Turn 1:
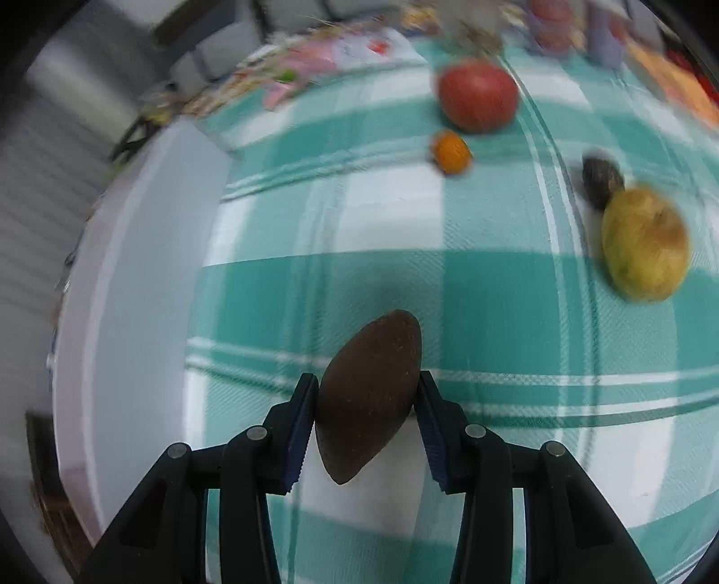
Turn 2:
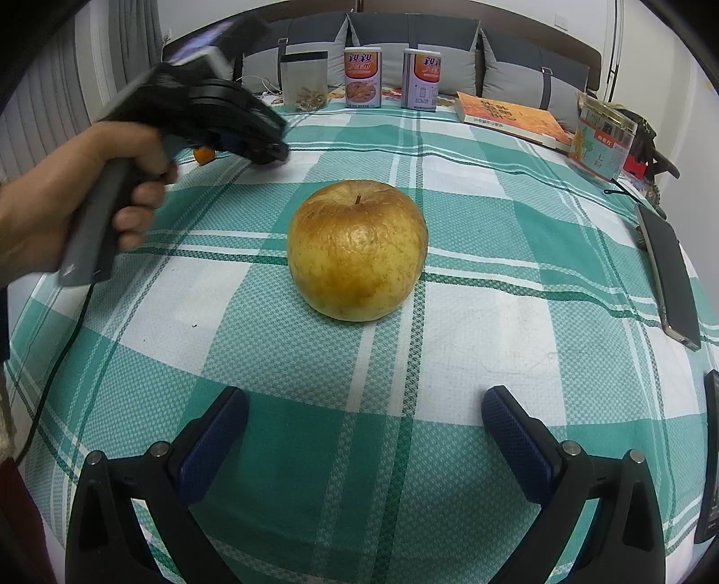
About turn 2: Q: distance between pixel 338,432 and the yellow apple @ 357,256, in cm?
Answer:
6.9
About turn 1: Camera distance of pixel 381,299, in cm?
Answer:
16.8
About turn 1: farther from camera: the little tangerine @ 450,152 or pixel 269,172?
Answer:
pixel 269,172
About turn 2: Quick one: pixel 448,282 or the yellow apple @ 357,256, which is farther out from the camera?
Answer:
pixel 448,282
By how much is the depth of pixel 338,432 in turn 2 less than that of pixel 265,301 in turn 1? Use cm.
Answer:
9.8
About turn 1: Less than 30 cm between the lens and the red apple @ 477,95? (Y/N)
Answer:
Y
